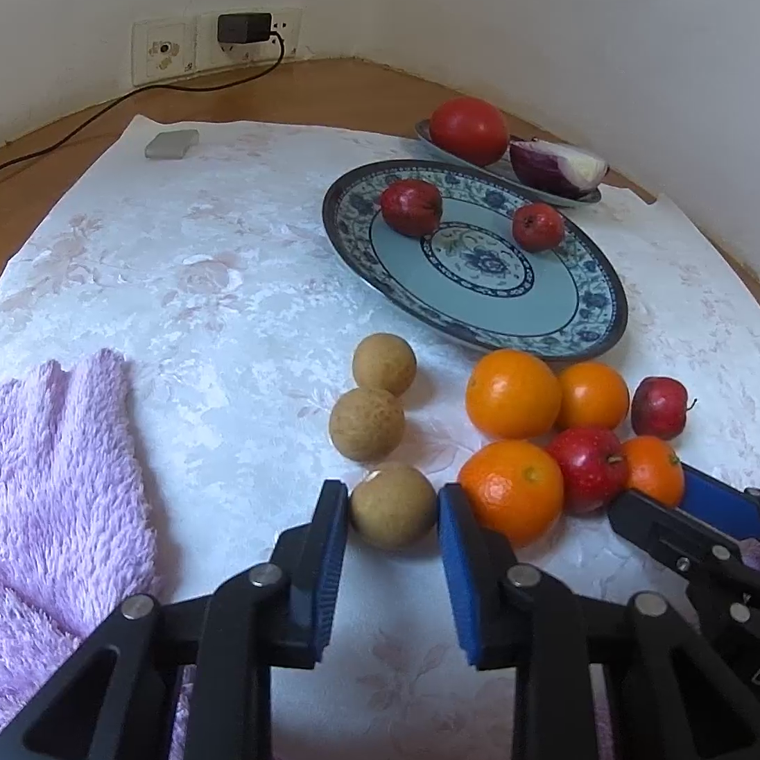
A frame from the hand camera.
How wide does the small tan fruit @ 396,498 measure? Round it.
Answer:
That'd be about 1in.
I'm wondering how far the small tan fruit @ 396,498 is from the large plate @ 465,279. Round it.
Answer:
I'd say 5in.
